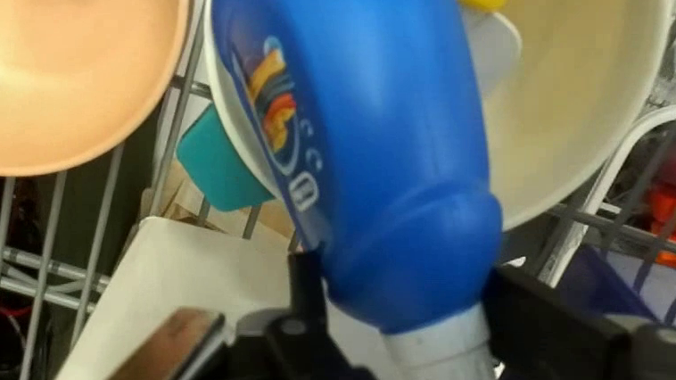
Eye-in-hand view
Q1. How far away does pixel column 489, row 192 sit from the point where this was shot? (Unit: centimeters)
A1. 15.4

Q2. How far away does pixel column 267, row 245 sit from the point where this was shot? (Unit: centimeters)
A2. 26.6

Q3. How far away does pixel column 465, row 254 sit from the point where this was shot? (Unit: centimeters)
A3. 14.8

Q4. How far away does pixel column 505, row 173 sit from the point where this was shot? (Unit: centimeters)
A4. 21.7

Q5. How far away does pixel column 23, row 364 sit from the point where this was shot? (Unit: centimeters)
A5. 29.9

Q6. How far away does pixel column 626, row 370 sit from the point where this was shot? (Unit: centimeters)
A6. 10.7

